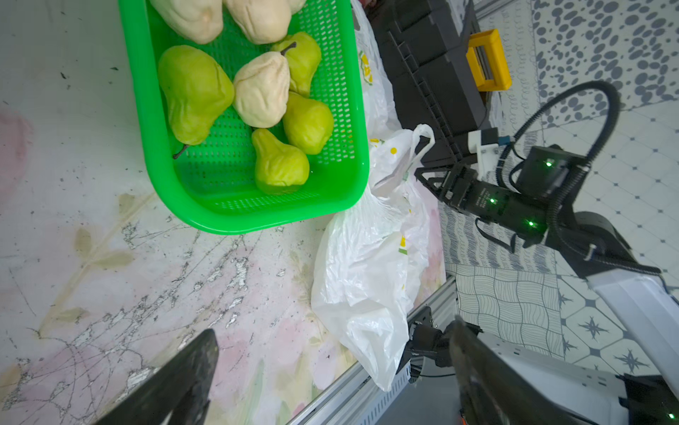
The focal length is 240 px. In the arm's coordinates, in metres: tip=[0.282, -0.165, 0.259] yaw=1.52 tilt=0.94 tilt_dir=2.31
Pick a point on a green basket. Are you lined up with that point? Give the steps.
Green basket: pixel (203, 185)
Spot straight below the gripper: (186, 278)
Error right in the picture ≈ 0.010 m
Error up in the picture ≈ 0.102 m
Picture right, in the arm's axes = (cos(yaw), sin(yaw)) = (cos(1.52), sin(1.52)) = (0.051, 0.999)
Picture up, in the arm's axes = (-sin(yaw), cos(yaw)) = (-0.999, 0.051)
Move = error right * picture right + error up * picture up = 0.010 * (0.051, 0.999) + 0.102 * (-0.999, 0.051) = (-0.101, 0.015) m
Target = tip + move = (0.282, -0.165) + (-0.101, 0.015) = (0.181, -0.150) m
Length of the move = sqrt((-0.101)^2 + 0.015^2) = 0.102 m
Lined up (within 0.02 m)? 0.102 >= 0.02, so no
